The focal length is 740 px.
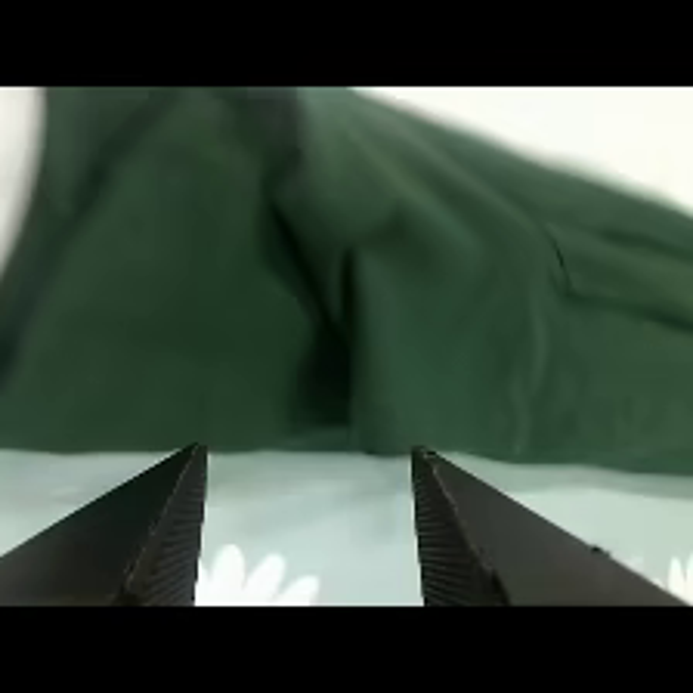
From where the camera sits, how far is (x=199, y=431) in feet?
1.002

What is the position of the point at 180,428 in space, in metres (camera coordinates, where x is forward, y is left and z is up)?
(0.302, 0.058, -0.028)

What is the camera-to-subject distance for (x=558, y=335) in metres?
0.402

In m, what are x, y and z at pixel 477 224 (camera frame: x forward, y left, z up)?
(0.376, -0.078, 0.068)

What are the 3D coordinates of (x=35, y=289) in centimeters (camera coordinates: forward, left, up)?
(27.5, 10.6, 2.6)

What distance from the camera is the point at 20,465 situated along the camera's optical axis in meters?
0.271

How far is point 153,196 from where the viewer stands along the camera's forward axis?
29.7cm

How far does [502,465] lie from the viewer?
0.385 m

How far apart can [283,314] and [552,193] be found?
7.04 inches

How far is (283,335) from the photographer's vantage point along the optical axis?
325mm

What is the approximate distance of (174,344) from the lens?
0.991ft

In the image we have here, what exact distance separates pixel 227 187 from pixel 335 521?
15.4 centimetres

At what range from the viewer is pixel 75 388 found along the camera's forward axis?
283mm

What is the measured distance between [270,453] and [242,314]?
6.1 cm

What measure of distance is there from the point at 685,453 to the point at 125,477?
34.0cm

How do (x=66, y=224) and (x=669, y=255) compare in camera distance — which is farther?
(x=669, y=255)

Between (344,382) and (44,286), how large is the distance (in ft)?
0.443

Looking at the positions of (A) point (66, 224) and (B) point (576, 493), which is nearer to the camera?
(A) point (66, 224)

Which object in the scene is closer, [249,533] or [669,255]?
[249,533]

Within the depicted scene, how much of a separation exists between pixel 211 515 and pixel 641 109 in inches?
13.66

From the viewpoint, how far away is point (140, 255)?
29.5cm
